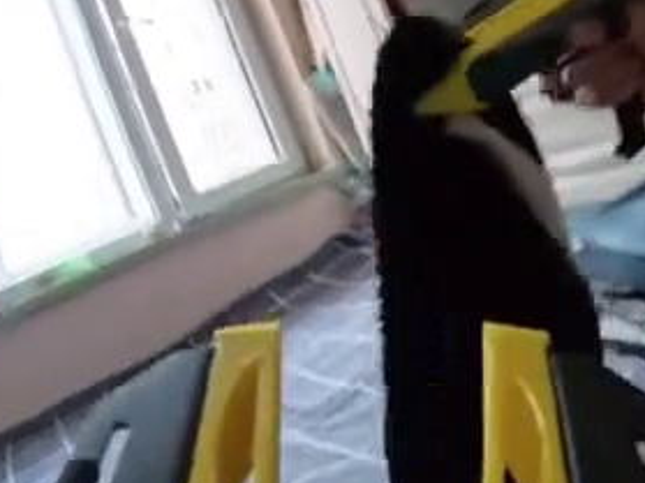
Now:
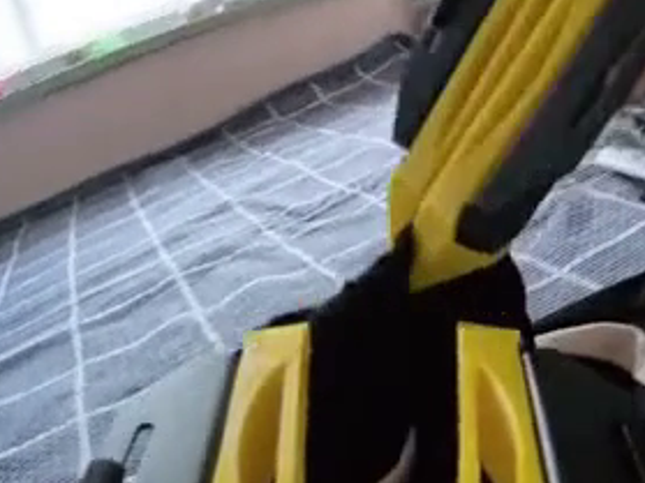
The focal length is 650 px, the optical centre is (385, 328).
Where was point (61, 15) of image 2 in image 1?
[23, 243]
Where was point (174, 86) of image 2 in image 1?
[142, 303]
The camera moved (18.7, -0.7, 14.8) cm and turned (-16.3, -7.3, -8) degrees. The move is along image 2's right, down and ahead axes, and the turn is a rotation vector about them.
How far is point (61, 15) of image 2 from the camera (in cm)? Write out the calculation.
Match in image 1: (23, 243)
Lens distortion: too large to triangulate
Estimated depth ≈ 201.5 cm
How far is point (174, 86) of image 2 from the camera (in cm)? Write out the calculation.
Match in image 1: (142, 303)
Lens distortion: too large to triangulate
Estimated depth ≈ 201.6 cm
